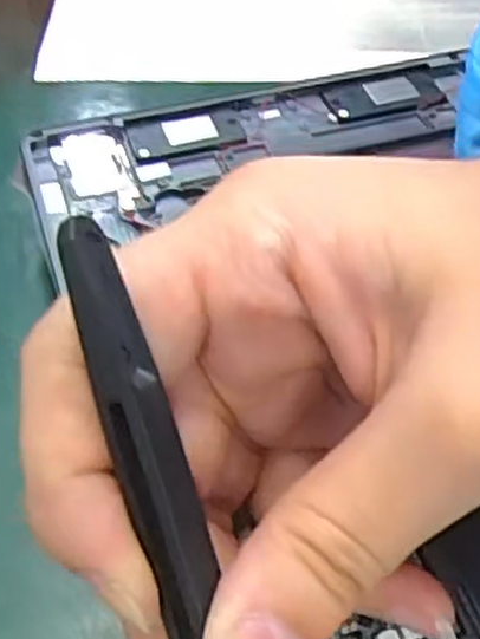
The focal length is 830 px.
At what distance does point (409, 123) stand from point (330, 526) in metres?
0.186

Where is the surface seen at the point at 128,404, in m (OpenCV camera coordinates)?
(-0.017, 0.013, 0.124)

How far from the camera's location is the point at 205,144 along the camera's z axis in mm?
268

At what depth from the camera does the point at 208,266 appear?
13.3 centimetres

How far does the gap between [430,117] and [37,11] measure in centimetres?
19.2

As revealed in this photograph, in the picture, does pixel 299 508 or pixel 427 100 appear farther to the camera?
pixel 427 100

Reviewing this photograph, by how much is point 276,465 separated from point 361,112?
154 millimetres

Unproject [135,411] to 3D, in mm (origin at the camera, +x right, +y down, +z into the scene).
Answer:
(-16, 14, 124)

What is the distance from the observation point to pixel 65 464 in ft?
0.412

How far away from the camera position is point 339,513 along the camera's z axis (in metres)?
0.129

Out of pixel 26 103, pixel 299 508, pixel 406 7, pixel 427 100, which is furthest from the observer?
pixel 406 7

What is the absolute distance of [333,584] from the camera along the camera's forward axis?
129 mm

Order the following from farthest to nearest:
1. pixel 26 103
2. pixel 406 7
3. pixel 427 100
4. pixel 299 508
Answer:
pixel 406 7 > pixel 26 103 > pixel 427 100 > pixel 299 508

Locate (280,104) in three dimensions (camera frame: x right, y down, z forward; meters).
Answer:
(0.014, -0.074, 0.285)

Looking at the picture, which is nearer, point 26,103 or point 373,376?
point 373,376

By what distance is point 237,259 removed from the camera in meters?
0.134

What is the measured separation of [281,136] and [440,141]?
0.174ft

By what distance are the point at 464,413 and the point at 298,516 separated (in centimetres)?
3.0

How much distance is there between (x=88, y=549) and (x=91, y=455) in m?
0.014

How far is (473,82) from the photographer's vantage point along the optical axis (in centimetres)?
20.5

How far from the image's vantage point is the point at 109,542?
0.124 meters

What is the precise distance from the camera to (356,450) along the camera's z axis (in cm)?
13.1
